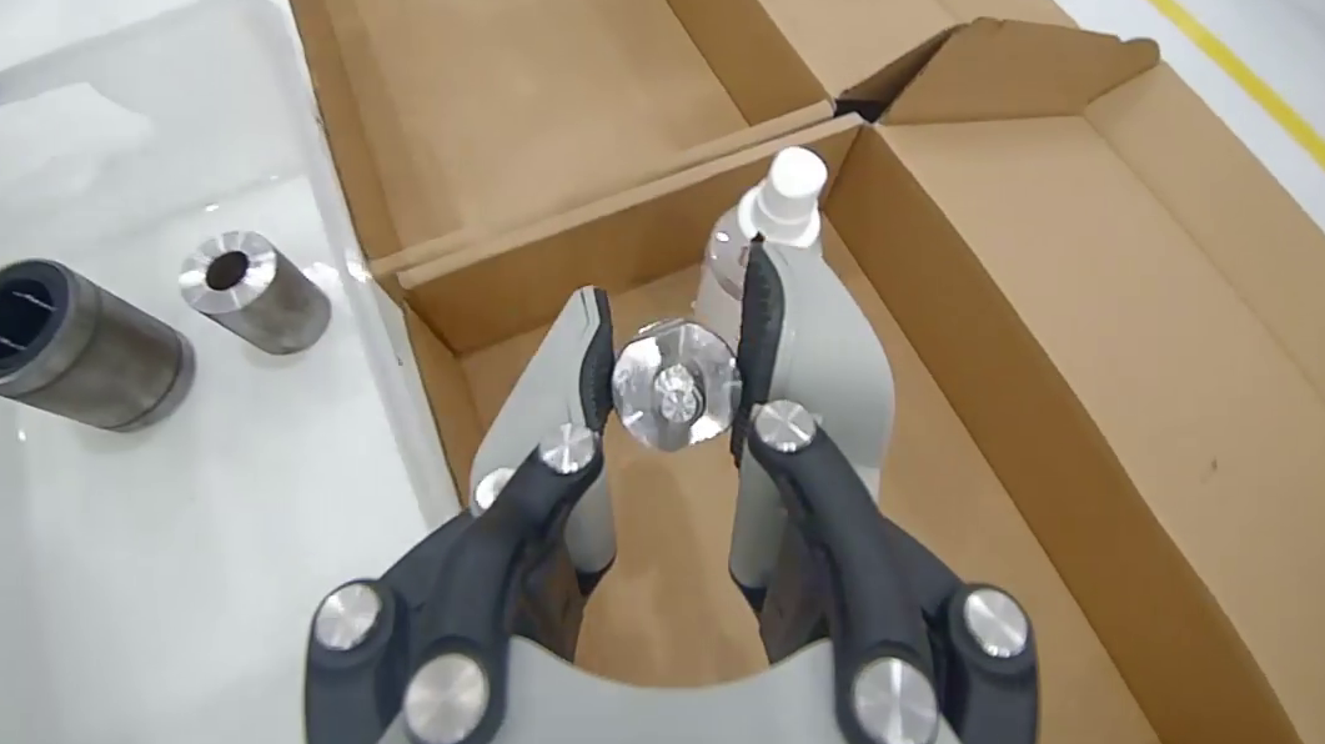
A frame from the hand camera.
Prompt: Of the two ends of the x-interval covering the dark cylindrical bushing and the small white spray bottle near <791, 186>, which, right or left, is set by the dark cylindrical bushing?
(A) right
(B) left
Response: (B) left

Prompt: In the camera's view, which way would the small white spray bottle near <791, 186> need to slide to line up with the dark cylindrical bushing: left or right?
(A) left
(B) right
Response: (A) left

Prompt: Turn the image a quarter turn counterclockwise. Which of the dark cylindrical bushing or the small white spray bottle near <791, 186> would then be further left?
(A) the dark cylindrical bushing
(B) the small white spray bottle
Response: (B) the small white spray bottle

